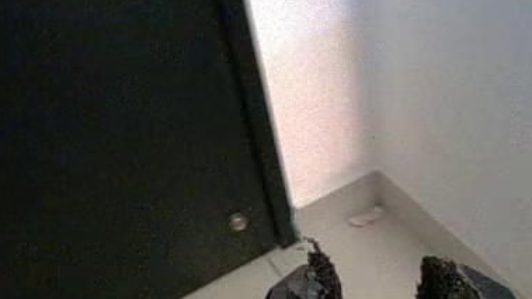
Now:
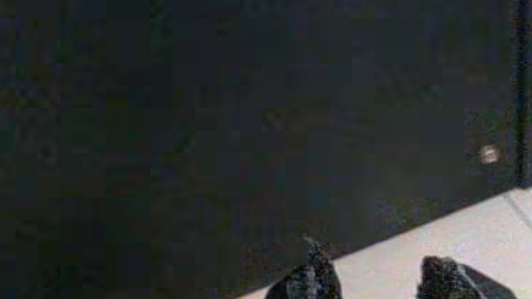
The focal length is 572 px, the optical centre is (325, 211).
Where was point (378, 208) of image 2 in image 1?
[127, 287]
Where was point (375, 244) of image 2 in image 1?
out of view
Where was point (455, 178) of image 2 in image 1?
[208, 248]
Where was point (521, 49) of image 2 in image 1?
[246, 121]
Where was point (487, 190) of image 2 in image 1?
[246, 253]
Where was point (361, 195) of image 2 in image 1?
[103, 278]
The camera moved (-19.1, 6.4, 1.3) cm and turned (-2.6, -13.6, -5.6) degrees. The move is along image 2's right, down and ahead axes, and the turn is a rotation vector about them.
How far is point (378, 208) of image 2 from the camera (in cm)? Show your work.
In image 1: (127, 287)
Lens distortion: small
With the camera's turn undone = (127, 287) rotated by (2.6, 13.6, 5.6) degrees = (266, 245)
Shift in x = 266 - 378 = -112 px
Pixels from centre = 266 - 325 = -59 px
Depth = (focal length * move right - pixels from centre * move ahead) / shift = (572 * (-19.1) - (-59) * 1.3) / (-112) = (-10925.2 - (-76.7)) / (-112) = -10848.5 / (-112) = 96.9 cm
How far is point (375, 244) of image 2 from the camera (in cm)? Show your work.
In image 1: out of view, so can't triangulate
Depth by eye ≈ 102.5 cm
